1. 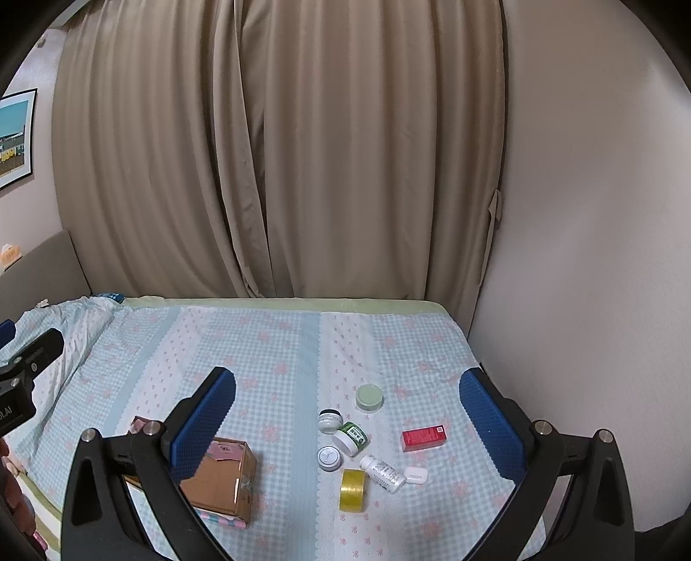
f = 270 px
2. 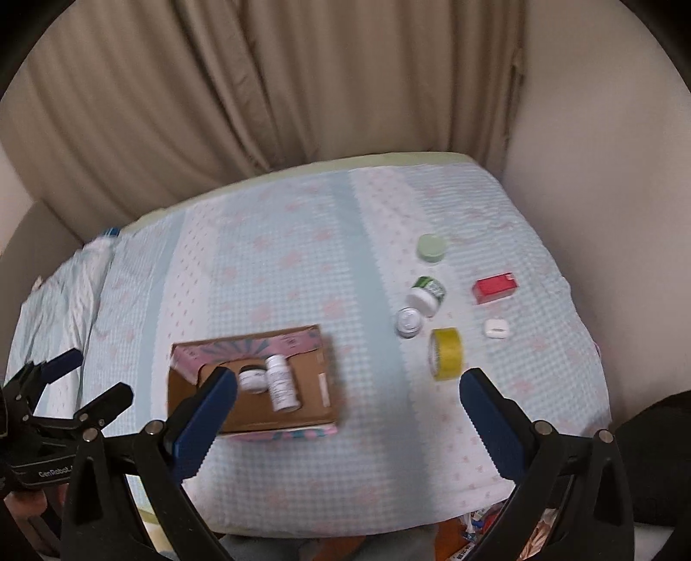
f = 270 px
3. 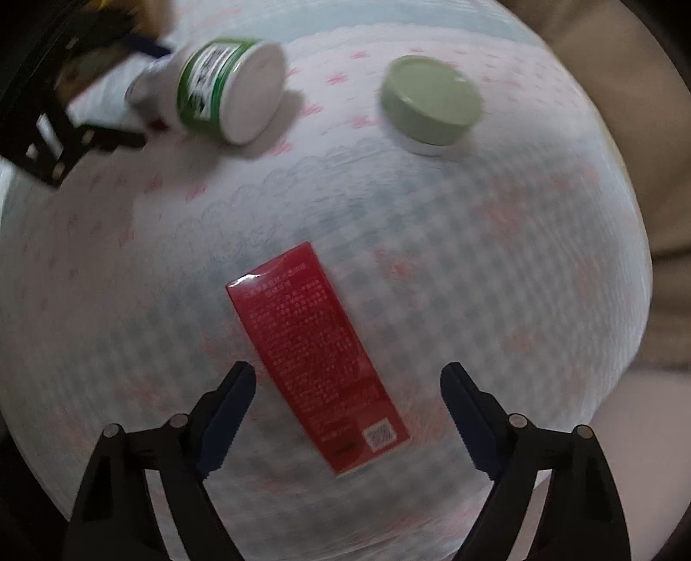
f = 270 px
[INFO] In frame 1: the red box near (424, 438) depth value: 0.525 meters
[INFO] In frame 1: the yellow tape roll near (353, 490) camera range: 0.386 meters
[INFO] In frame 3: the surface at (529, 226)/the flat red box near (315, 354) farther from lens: The surface at (529, 226)
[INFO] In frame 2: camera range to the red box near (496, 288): 0.513 meters
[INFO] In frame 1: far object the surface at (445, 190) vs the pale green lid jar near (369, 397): The surface at (445, 190)
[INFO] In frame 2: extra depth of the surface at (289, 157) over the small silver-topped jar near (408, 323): 0.443 meters
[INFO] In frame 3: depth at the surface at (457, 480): 0.154 meters
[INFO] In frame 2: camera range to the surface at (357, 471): 0.393 meters
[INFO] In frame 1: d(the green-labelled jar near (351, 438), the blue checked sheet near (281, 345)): 0.409 meters
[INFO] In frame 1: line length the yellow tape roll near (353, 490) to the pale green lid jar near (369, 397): 0.270 meters
